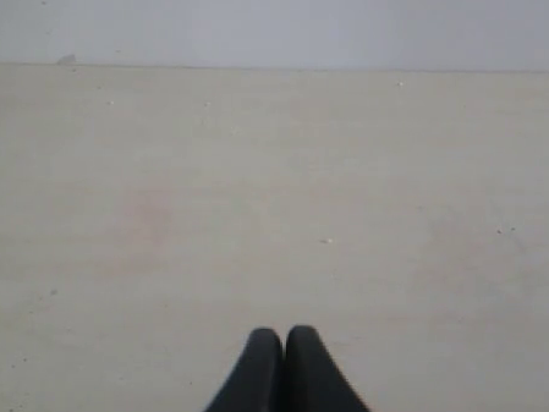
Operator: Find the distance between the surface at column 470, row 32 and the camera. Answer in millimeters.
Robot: Roughly 625 mm from the viewpoint.
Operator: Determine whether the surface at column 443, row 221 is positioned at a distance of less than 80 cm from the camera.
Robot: Yes
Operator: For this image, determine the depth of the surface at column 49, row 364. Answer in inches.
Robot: About 13.1 in.
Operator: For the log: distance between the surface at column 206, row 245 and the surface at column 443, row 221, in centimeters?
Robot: That's roughly 17.3 cm.
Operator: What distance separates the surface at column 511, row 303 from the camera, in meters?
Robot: Maybe 0.371 m.
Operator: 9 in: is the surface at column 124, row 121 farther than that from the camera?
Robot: Yes
